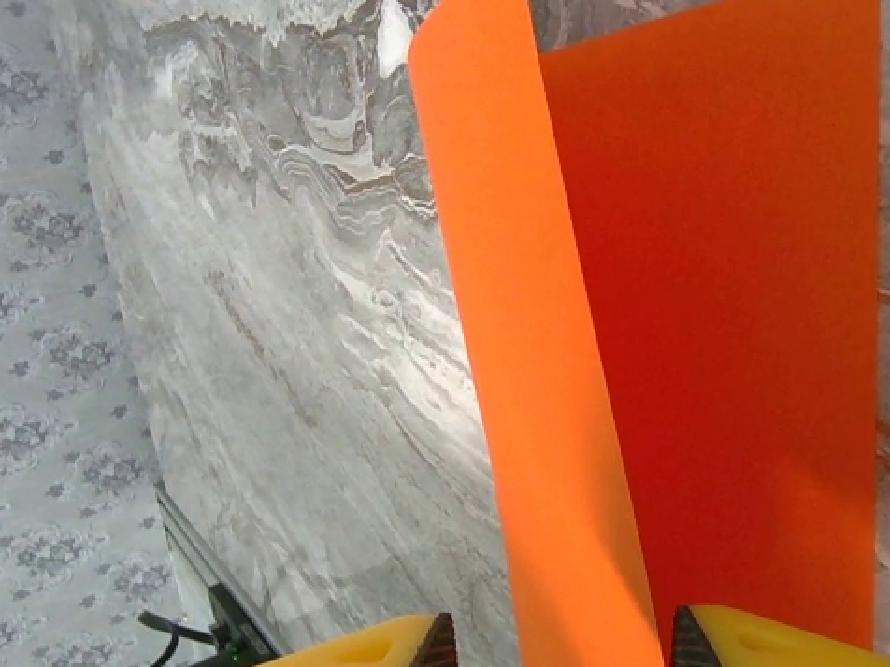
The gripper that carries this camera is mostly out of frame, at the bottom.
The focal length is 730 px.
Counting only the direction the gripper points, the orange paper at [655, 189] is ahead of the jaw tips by 0.048 m.
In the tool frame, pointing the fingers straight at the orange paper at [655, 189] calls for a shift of 0.015 m right and 0.048 m up.
